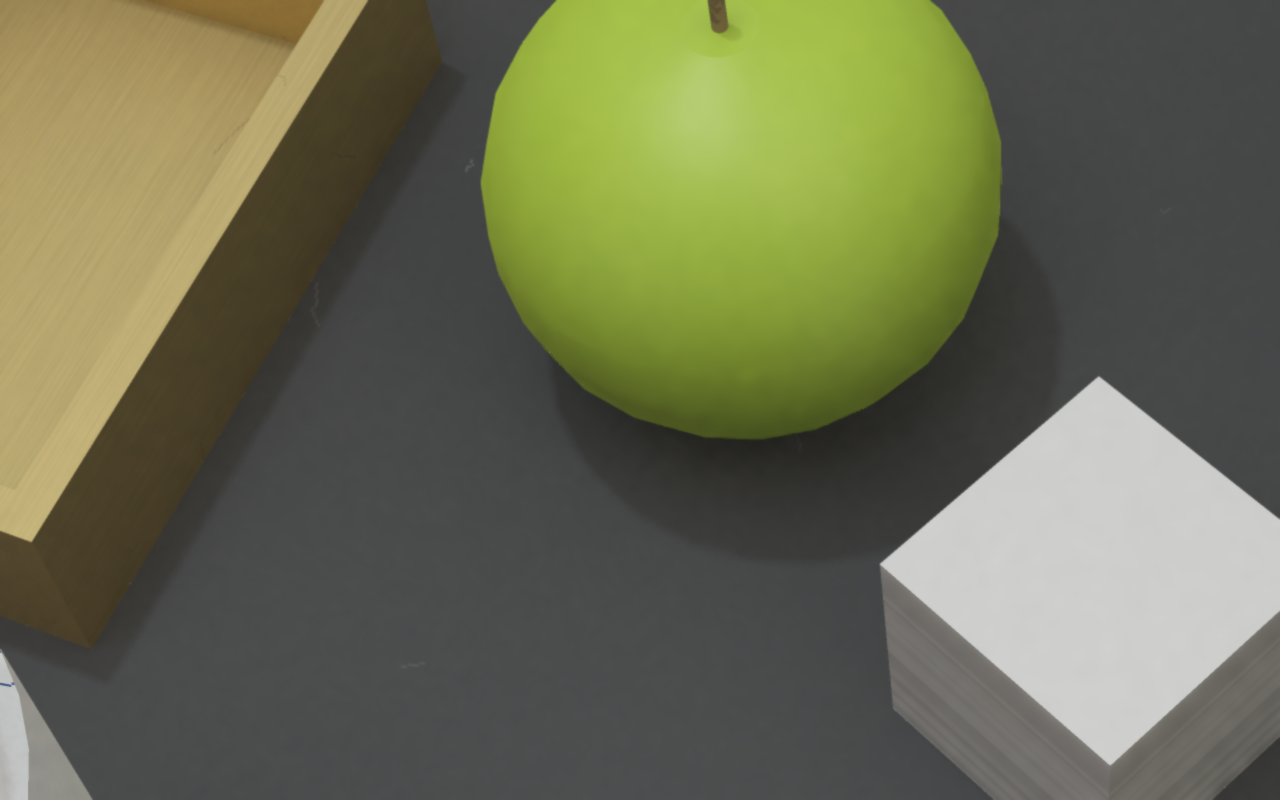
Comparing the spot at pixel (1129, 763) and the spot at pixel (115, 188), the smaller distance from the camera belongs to the spot at pixel (1129, 763).
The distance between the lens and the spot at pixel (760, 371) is 0.431 metres.
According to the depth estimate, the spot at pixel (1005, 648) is 0.401 metres from the camera.
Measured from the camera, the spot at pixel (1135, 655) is 0.398 metres away.
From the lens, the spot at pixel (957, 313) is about 0.446 metres away.
